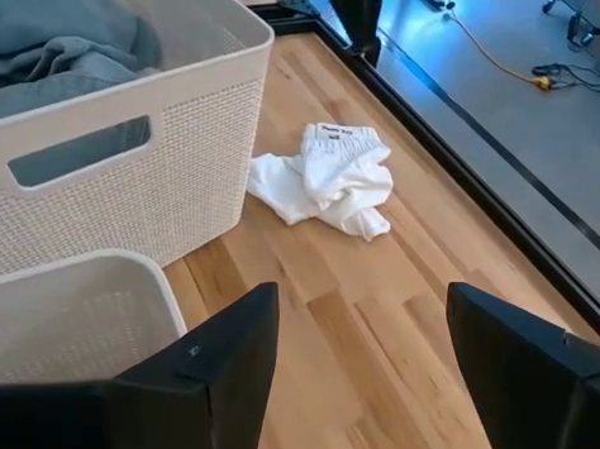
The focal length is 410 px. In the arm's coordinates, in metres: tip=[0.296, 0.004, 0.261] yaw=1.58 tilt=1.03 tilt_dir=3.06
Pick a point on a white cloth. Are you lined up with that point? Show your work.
White cloth: at (327, 184)
Going straight down, the gripper lands: below the picture
Error right in the picture ≈ 0.019 m
Error up in the picture ≈ 0.278 m
Picture right, in the arm's axes = (cos(yaw), sin(yaw)) = (cos(1.58), sin(1.58)) = (-0.009, 1.000)
Picture up, in the arm's axes = (-sin(yaw), cos(yaw)) = (-1.000, -0.009)
Move = error right × picture right + error up × picture up = 0.019 × (-0.009, 1.000) + 0.278 × (-1.000, -0.009) = (-0.278, 0.016) m
New position = tip + move = (0.296, 0.004) + (-0.278, 0.016) = (0.018, 0.020) m
Distance to move = √((-0.278)² + 0.016²) = 0.278 m
Lined up (within 0.02 m)? 0.278 ≥ 0.02, so no
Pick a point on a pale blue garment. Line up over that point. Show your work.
Pale blue garment: at (17, 55)
Going straight down, the gripper lands: below the picture
Error right in the picture ≈ -0.273 m
Error up in the picture ≈ 0.290 m
Picture right, in the arm's axes = (cos(yaw), sin(yaw)) = (cos(1.58), sin(1.58)) = (-0.009, 1.000)
Picture up, in the arm's axes = (-sin(yaw), cos(yaw)) = (-1.000, -0.009)
Move = error right × picture right + error up × picture up = -0.273 × (-0.009, 1.000) + 0.290 × (-1.000, -0.009) = (-0.288, -0.276) m
New position = tip + move = (0.296, 0.004) + (-0.288, -0.276) = (0.008, -0.272) m
Distance to move = √((-0.288)² + (-0.276)²) = 0.399 m
Lined up before the move (within 0.02 m)? 0.399 ≥ 0.02, so no
